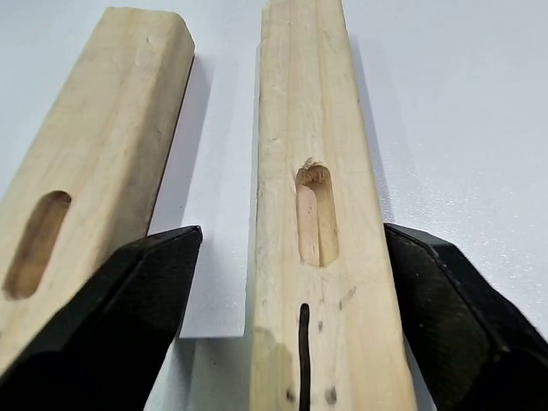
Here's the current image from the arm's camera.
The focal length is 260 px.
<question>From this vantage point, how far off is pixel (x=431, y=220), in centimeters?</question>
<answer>~10.4 centimeters</answer>
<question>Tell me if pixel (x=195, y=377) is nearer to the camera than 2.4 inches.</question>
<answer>no</answer>
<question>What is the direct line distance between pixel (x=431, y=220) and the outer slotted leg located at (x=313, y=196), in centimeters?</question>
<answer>~5.3 centimeters</answer>
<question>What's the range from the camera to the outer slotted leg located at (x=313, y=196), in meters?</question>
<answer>~0.085 meters</answer>
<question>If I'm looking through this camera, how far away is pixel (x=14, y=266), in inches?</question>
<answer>~3.0 inches</answer>
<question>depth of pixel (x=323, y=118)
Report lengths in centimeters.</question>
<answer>~9.5 centimeters</answer>
